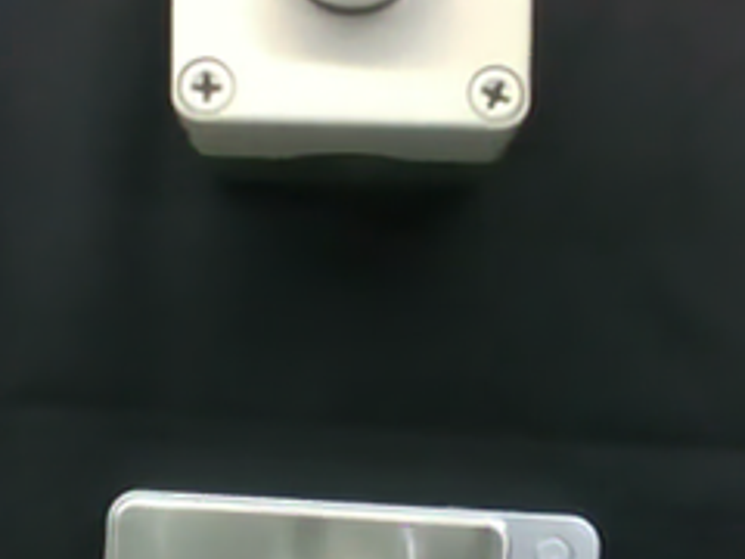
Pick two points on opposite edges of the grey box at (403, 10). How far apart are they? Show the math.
Actual size: about 7.4 cm
Edges: (172, 10), (532, 10)
Size in the image = 532 - 172 = 360 px
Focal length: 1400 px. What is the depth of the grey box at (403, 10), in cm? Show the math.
Depth = focal length * actual size / size in the image = 1400 * 7.4 / 360 = 28.8 cm
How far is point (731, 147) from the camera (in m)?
0.378
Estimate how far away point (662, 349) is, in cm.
37.7
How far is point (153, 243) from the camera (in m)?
0.371
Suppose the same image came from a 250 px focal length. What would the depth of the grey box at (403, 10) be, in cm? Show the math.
Depth = focal length * actual size / size in the image = 250 * 7.4 / 360 = 5.1 cm
